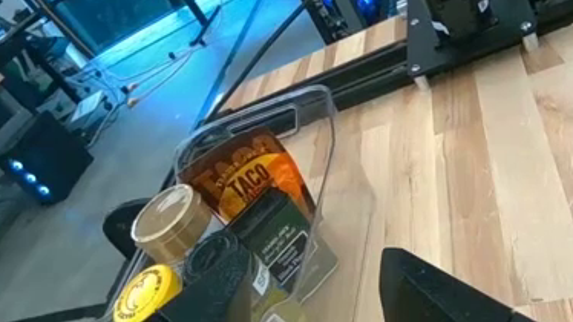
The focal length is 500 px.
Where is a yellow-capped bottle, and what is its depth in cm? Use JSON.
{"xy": [144, 295], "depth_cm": 31.1}
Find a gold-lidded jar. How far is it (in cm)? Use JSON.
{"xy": [167, 218], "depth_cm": 36.8}
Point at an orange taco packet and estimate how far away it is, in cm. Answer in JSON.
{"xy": [250, 181], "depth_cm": 41.1}
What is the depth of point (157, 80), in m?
4.465
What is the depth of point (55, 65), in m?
4.658
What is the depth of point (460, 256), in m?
0.348
